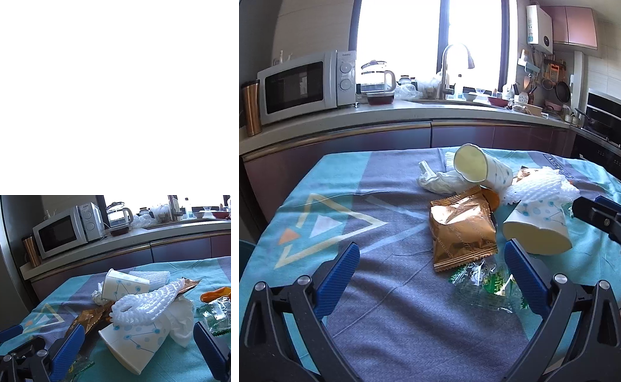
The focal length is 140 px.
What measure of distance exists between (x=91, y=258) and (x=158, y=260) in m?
0.329

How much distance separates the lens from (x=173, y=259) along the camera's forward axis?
0.642 meters

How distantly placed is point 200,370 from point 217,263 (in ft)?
1.045

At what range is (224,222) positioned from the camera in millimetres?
544

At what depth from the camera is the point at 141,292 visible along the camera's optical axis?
0.236 meters

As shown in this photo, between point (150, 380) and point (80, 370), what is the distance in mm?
88

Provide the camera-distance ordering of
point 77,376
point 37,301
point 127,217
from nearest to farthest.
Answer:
1. point 77,376
2. point 37,301
3. point 127,217

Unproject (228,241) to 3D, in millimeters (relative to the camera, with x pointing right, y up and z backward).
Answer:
(633, 275, -564)

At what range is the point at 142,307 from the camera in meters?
0.169

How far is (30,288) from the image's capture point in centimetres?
77.4

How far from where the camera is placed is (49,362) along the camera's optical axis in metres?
0.070

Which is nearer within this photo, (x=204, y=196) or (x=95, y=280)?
(x=95, y=280)

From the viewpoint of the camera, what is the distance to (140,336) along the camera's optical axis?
0.153 metres

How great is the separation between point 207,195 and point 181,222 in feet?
2.016

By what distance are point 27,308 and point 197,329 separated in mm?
885

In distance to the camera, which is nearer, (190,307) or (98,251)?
(190,307)

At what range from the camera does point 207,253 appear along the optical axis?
0.609 m

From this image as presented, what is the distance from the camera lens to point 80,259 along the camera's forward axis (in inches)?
26.68

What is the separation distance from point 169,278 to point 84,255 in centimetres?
46.3

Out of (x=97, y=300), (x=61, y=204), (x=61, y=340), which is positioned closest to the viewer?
(x=61, y=340)

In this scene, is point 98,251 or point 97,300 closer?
point 97,300

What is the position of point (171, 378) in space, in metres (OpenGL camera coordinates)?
(0.059, -0.103, -0.125)

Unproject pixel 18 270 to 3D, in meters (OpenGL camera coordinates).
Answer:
(-0.601, 0.104, -0.702)
